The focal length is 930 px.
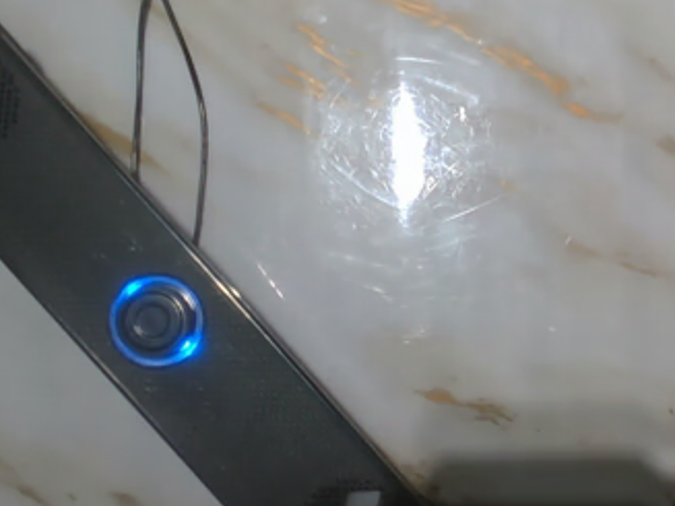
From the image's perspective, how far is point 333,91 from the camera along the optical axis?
0.432 meters

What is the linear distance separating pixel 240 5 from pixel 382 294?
0.482 feet

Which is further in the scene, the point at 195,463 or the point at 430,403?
the point at 430,403

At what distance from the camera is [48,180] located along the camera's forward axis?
1.257 feet

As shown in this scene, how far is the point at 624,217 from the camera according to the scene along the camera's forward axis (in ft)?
1.369

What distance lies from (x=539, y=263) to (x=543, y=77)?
0.085m

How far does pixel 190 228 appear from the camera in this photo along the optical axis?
436 mm

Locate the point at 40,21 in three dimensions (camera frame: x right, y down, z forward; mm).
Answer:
(-134, -105, 446)

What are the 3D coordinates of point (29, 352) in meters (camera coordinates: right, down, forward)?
(-0.140, 0.046, 0.441)

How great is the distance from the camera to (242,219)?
43.4 cm

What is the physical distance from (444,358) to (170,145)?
159mm

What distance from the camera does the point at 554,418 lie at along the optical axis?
417mm

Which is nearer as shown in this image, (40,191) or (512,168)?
(40,191)

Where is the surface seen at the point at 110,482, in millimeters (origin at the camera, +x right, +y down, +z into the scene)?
(-104, 105, 436)

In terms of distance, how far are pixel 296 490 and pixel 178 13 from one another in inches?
8.72

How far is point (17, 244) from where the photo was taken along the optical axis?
1.255ft

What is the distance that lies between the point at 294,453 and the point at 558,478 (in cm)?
12.6

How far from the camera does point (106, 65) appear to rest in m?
0.442

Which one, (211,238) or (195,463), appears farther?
(211,238)

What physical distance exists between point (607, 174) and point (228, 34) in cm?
18.5

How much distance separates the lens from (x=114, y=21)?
44.3 centimetres
